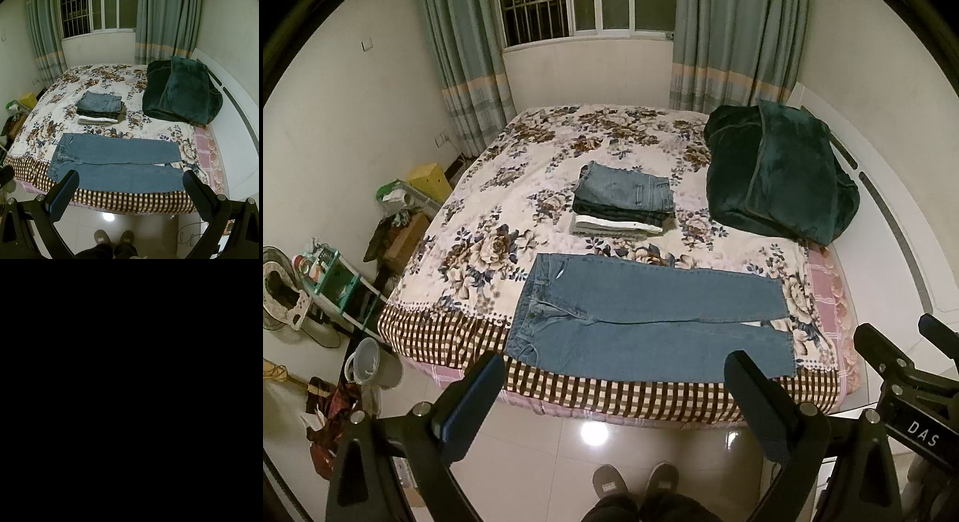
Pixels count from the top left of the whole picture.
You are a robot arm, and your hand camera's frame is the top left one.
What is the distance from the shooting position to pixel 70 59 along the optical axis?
1800 millimetres

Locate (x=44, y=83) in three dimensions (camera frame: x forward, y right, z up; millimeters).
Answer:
(2030, -1804, 1007)

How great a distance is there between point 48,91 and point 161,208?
5.585 ft

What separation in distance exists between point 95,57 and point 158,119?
1.61 meters

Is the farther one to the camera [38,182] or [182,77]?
[182,77]

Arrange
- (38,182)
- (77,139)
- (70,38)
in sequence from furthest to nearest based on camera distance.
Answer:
(70,38)
(77,139)
(38,182)

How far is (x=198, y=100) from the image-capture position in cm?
82.5

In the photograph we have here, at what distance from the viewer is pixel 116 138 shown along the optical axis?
85.1cm

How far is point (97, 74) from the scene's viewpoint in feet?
4.71

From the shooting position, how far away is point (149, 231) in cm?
79.9

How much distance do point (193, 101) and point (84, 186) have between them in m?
0.94

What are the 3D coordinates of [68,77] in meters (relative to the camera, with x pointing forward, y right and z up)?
(1.462, -0.852, 0.739)

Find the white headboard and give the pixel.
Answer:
[248, 139]

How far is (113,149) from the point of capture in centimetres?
79.3

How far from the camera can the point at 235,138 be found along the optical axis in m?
0.65

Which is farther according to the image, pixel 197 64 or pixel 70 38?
pixel 70 38

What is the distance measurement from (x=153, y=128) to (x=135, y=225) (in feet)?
2.83

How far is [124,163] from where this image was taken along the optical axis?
734 mm
